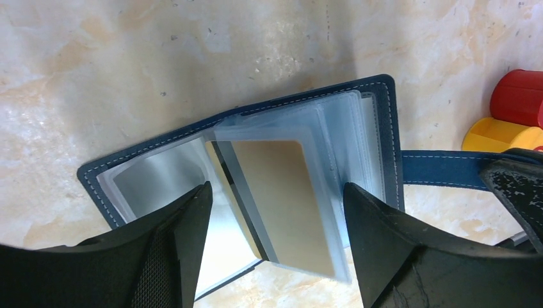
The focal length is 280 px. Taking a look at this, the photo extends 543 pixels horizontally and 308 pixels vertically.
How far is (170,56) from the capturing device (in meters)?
0.128

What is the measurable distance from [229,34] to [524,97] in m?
0.197

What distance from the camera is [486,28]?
0.180m

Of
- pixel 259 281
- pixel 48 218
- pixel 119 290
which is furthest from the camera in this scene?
pixel 259 281

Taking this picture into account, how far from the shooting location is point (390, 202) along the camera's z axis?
0.491 feet

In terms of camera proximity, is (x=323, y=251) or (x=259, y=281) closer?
(x=323, y=251)

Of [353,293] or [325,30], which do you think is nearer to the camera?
[325,30]

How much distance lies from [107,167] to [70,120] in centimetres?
2.7

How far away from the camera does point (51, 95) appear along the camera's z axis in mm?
118

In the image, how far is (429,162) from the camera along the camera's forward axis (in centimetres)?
13.9

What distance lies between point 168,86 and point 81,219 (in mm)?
82

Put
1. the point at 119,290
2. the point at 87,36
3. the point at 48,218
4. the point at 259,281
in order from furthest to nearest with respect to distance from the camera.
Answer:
the point at 259,281 → the point at 48,218 → the point at 87,36 → the point at 119,290

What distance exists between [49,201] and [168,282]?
8.7 cm

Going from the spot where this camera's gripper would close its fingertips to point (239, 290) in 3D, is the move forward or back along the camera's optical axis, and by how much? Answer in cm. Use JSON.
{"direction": "forward", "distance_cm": 4.2}

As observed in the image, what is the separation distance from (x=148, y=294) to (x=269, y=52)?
0.116 metres

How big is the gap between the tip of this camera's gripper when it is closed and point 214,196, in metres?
0.037

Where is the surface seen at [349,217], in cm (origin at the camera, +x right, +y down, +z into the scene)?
(3.5, 3.0, 13.2)

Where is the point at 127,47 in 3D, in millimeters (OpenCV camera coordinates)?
(-66, -47, 121)

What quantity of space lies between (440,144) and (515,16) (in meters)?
0.095

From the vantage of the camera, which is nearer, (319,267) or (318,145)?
(318,145)

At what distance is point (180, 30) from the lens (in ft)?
0.412

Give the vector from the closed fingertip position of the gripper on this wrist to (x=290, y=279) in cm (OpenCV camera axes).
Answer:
(1.1, 7.3, 5.4)

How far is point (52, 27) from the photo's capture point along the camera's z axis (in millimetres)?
111

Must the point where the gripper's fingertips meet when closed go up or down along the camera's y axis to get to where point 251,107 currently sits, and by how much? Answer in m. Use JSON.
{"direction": "up", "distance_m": 0.044}

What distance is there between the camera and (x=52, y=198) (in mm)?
133

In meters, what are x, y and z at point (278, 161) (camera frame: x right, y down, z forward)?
(0.001, 0.003, 0.131)

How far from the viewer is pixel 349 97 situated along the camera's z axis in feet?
0.417
